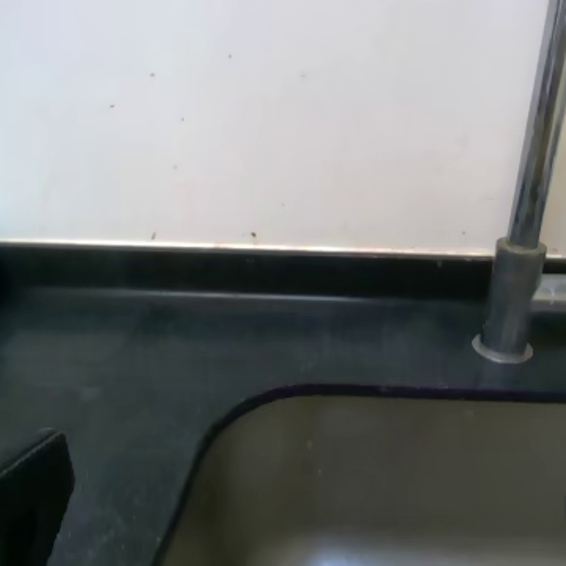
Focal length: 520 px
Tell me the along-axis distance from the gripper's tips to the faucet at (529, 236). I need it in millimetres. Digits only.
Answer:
283
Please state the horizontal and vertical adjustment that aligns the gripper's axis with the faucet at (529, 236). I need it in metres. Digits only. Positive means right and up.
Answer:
(0.148, -0.069)
